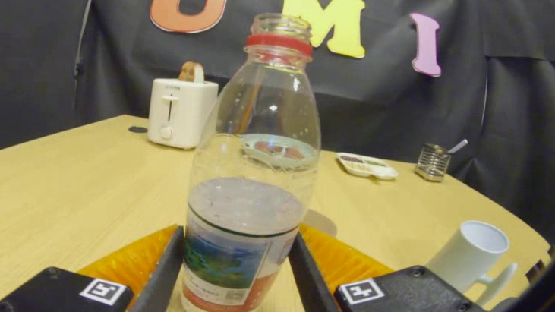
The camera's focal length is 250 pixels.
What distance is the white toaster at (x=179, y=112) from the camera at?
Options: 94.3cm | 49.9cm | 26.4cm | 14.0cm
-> 49.9cm
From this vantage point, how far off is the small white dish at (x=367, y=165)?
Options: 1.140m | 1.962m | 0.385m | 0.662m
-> 0.662m
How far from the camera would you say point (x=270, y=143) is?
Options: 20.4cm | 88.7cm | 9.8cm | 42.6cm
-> 9.8cm
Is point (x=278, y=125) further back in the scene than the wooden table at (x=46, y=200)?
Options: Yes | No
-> No
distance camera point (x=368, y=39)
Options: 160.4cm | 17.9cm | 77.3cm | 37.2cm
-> 77.3cm
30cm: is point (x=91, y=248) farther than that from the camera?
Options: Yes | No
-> No
